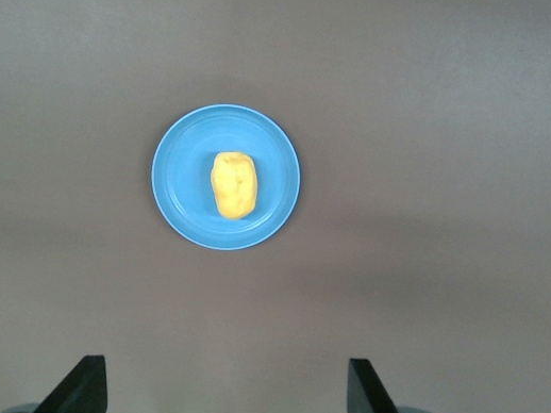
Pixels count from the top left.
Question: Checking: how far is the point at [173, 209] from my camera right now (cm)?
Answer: 57.2 cm.

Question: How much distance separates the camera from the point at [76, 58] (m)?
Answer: 0.525 m.

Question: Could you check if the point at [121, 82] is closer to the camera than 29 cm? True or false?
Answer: False.

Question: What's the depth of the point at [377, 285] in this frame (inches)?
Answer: 24.9 in.

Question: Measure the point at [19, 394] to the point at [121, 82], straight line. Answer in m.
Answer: 0.528 m.

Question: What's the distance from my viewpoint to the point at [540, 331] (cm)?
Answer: 67.0 cm.

